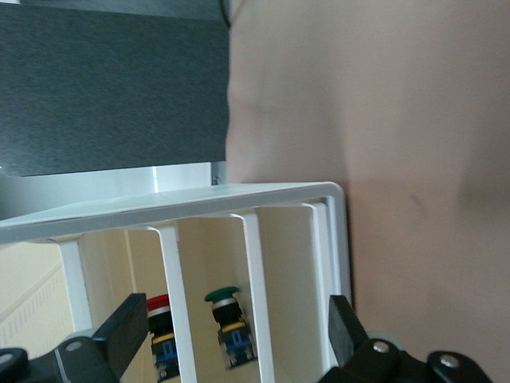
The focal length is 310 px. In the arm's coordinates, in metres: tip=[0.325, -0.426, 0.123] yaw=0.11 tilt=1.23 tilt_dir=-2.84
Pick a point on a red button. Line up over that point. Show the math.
Red button: at (160, 336)
Going straight down, the gripper lands at: (423, 266)
Error right in the image ≈ -0.134 m
Error up in the image ≈ -0.108 m
Image right, in the arm's axes = (cos(yaw), sin(yaw)) = (cos(0.11), sin(0.11)) = (0.994, 0.110)
Image up, in the arm's axes = (-sin(yaw), cos(yaw)) = (-0.110, 0.994)
Move = error right * image right + error up * image up = -0.134 * (0.994, 0.110) + (-0.108) * (-0.110, 0.994) = (-0.121, -0.122) m
Target = tip + move = (0.325, -0.426) + (-0.121, -0.122) = (0.204, -0.548) m
Distance to move = sqrt((-0.121)^2 + (-0.122)^2) = 0.172 m
Lined up to begin with (within 0.02 m)? 0.172 >= 0.02, so no
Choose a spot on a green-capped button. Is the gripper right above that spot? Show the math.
Green-capped button: at (225, 323)
Going straight down, the gripper lands at: (423, 266)
Error right in the image ≈ -0.131 m
Error up in the image ≈ -0.108 m
Image right, in the arm's axes = (cos(yaw), sin(yaw)) = (cos(0.11), sin(0.11)) = (0.994, 0.110)
Image up, in the arm's axes = (-sin(yaw), cos(yaw)) = (-0.110, 0.994)
Move = error right * image right + error up * image up = -0.131 * (0.994, 0.110) + (-0.108) * (-0.110, 0.994) = (-0.118, -0.122) m
Target = tip + move = (0.325, -0.426) + (-0.118, -0.122) = (0.207, -0.548) m
Distance to move = sqrt((-0.118)^2 + (-0.122)^2) = 0.170 m
Lined up (within 0.02 m)? 0.170 >= 0.02, so no
